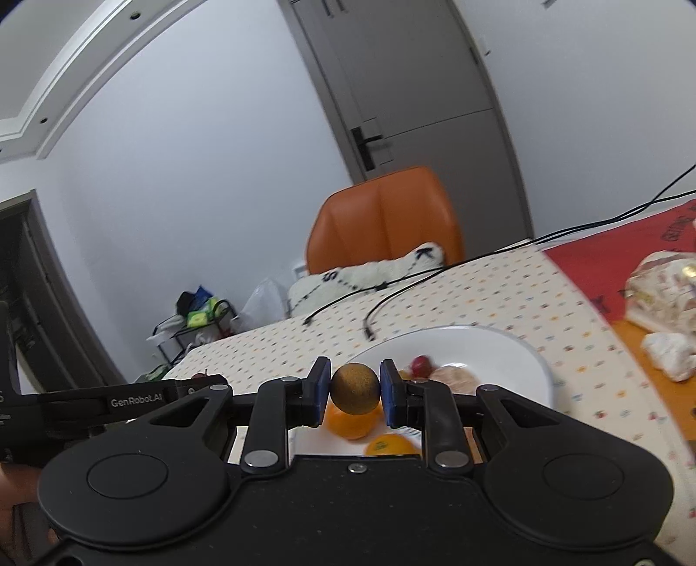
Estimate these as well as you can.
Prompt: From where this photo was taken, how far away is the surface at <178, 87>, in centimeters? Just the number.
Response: 145

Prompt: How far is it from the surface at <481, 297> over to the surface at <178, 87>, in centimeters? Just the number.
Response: 202

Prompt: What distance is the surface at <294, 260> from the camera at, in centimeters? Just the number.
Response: 182

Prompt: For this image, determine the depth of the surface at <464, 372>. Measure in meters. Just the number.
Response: 0.26

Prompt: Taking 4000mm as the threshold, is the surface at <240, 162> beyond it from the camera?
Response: No

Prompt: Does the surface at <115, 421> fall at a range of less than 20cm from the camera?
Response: Yes

